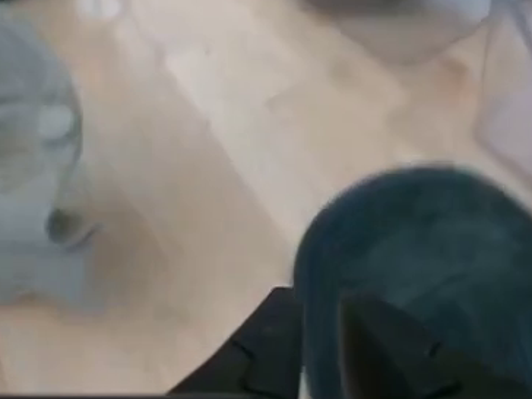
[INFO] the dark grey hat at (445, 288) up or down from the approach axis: down
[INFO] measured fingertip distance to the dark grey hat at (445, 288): 13.7 cm
